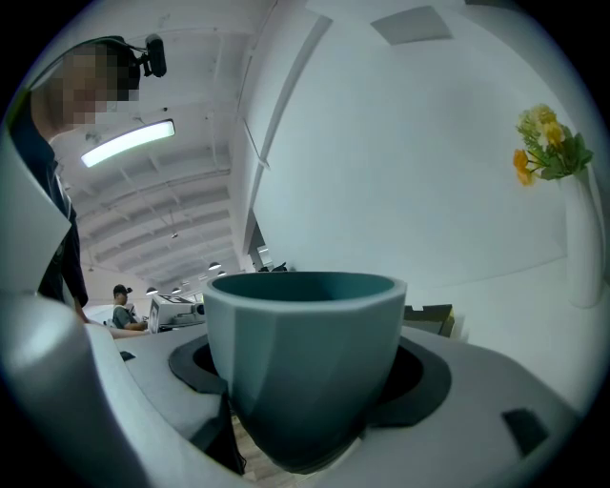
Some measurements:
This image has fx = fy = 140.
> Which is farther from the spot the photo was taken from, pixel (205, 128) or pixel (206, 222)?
Pixel (206, 222) is the more distant one.
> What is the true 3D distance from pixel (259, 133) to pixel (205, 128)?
That's roughly 135.8 centimeters.
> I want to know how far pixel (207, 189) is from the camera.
303.8 centimeters from the camera.
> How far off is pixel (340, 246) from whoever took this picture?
I'd say 80.5 centimeters.
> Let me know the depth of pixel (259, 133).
That's 106.9 centimeters.
